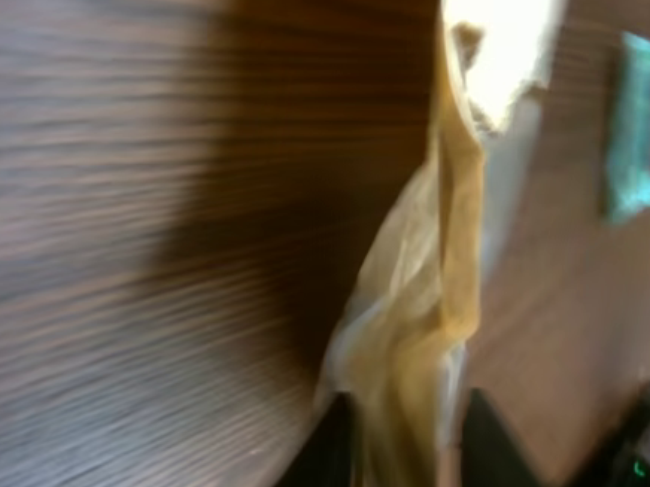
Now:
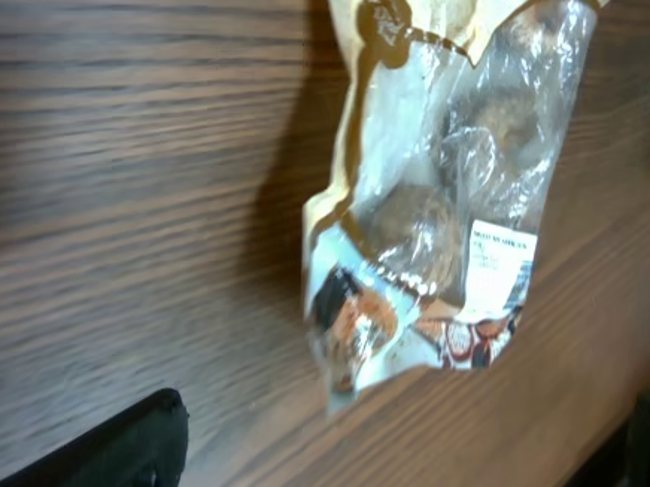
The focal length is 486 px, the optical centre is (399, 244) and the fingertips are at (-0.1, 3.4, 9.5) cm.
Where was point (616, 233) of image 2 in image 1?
[573, 277]
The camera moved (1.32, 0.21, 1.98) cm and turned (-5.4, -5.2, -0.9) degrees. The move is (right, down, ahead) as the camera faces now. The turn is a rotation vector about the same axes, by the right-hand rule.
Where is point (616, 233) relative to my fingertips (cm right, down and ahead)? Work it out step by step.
Same point in image 1: (573, 277)
Lens distortion: small
Corrected for the turn = (573, 277) rotated by (5.4, 5.2, 0.9) degrees = (624, 235)
Parallax in x = 624 - 616 = 8 px, too small to triangulate
Estimated depth ≈ 31.8 cm
Right of the camera = (x - centre x) × depth / focal length = (616 - 399) × 31.8 / 486 = 14.2 cm
Down from the camera = (y - centre y) × depth / focal length = (233 - 244) × 31.8 / 486 = -0.7 cm
From the fingertips = (right, down, depth) - fingertips = (14.2, -0.7, 31.8) - (-0.1, 3.4, 9.5) = (14.3, -4.1, 22.3) cm
If I closed now, would that point be between the fingertips? no
